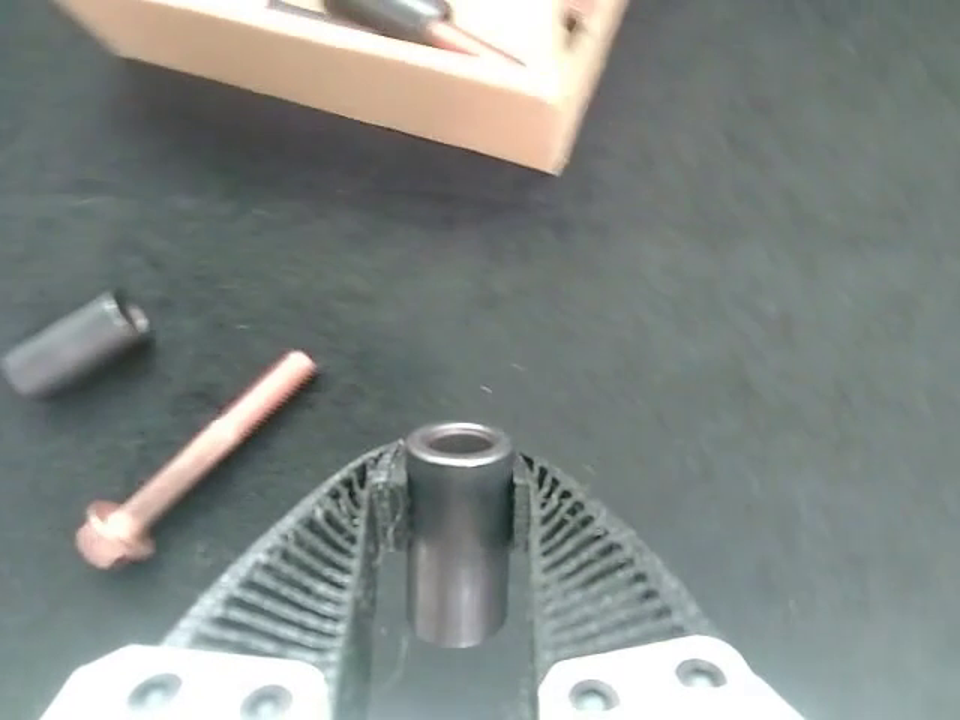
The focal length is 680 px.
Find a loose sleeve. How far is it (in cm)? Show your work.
Position in the image: (75, 345)
Edge pixels: (60, 318), (90, 372)
Span in the image = √((90 − 60)² + (372 − 318)²) = 62 px
Physical span ≈ 1.8 cm
Depth = focal length × physical span / span in the image = 680 × 1.8 / 62 = 19.7 cm
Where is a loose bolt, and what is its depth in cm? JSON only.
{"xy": [197, 458], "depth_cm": 19.4}
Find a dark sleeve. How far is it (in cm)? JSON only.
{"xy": [458, 531], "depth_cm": 11.9}
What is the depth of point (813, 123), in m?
0.20
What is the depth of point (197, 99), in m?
0.23
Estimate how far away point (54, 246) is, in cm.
22.8
